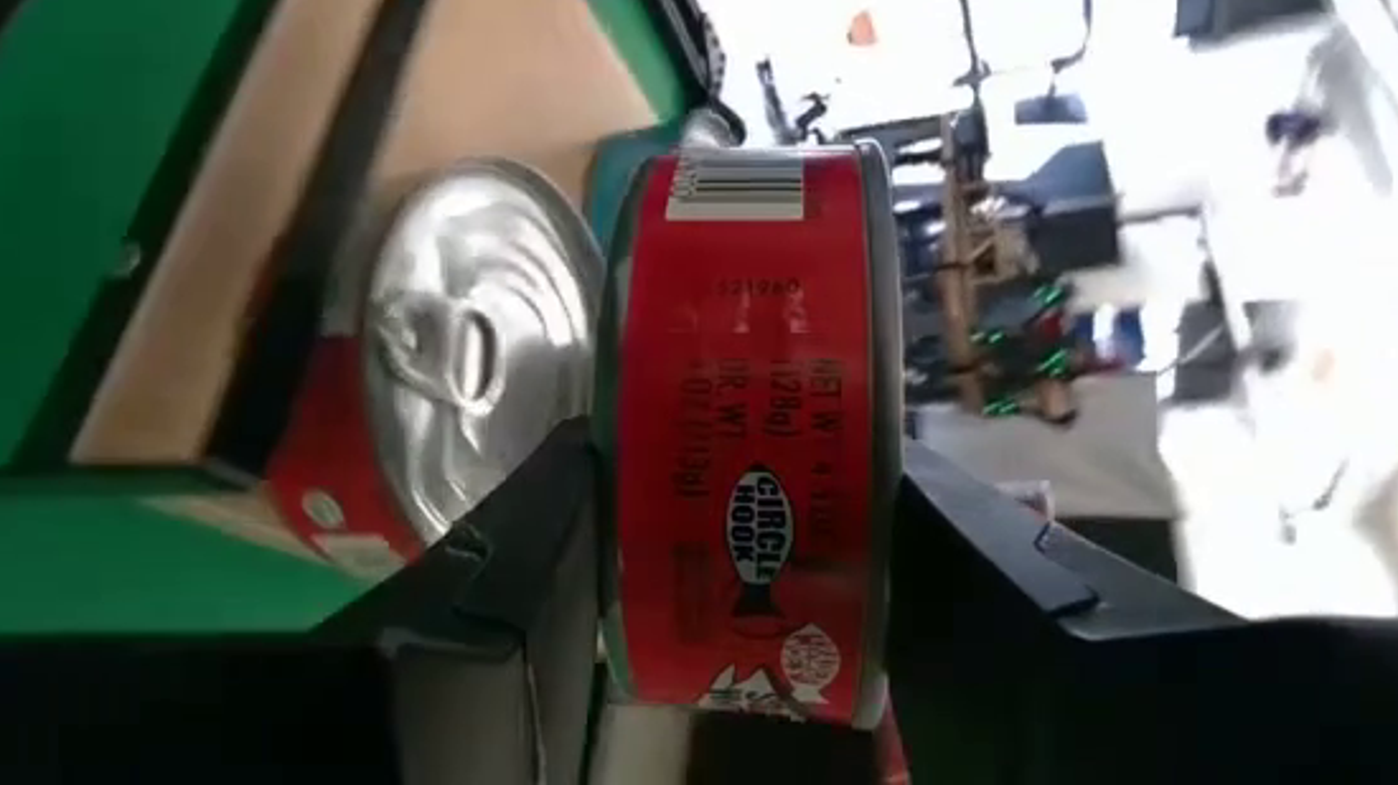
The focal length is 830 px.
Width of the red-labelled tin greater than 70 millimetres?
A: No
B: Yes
A: No
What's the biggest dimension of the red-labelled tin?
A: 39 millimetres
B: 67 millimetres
B: 67 millimetres
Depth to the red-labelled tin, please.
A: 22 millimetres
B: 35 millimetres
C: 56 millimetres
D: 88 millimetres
D: 88 millimetres
